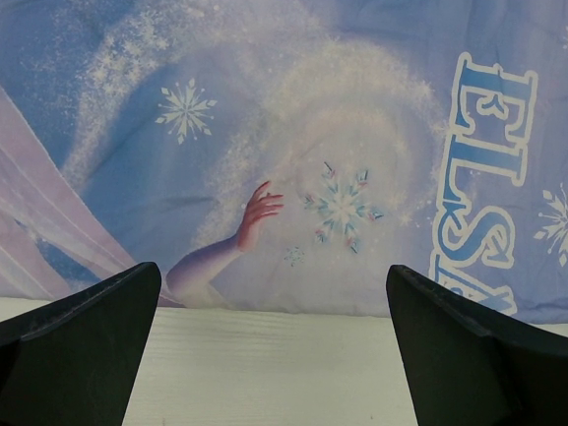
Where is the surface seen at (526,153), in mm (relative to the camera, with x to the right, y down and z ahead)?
(203, -50, 319)

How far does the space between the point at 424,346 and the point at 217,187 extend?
0.200 m

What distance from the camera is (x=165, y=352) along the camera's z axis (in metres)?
0.279

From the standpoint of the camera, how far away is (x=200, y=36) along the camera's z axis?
27.3 centimetres

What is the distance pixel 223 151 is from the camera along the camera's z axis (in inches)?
10.97

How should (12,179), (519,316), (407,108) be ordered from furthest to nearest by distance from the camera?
(519,316)
(407,108)
(12,179)

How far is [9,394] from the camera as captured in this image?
0.227ft

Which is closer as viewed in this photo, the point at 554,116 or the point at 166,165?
the point at 166,165

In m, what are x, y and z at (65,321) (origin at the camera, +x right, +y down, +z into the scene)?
(-0.050, 0.025, 0.087)

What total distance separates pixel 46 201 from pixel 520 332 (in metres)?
0.279

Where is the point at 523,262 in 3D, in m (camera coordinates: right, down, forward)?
(0.204, 0.042, 0.322)

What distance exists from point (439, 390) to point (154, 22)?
27.9cm

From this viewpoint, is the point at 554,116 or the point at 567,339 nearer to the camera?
the point at 567,339

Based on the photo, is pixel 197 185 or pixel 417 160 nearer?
pixel 197 185

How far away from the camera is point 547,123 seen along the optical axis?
1.057ft

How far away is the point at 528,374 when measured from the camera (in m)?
0.061

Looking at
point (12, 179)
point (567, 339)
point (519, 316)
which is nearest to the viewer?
point (567, 339)

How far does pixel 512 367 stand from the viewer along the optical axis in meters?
0.065

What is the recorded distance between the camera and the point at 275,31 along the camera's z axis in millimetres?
282

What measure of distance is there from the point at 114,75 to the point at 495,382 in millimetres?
279

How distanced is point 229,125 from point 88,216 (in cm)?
11.7

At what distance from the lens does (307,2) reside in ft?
0.935
